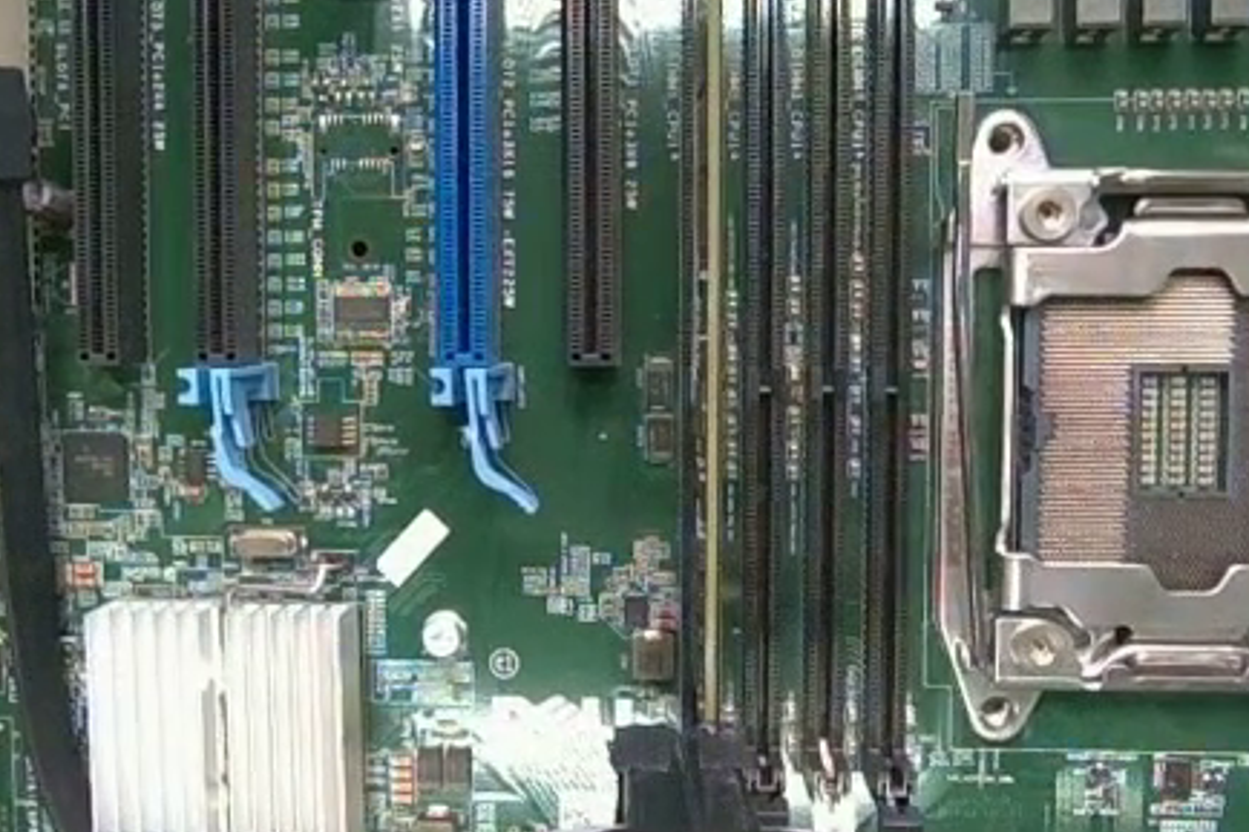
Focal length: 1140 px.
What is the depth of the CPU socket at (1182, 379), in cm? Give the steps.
True span: about 8.2 cm
Opposite edges: (1182, 174), (1182, 689)
Span in the image = 689 - 174 = 515 px
Depth = focal length * true span / span in the image = 1140 * 8.2 / 515 = 18.2 cm
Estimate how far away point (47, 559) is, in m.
0.19
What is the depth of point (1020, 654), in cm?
18.4
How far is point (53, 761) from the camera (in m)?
0.20
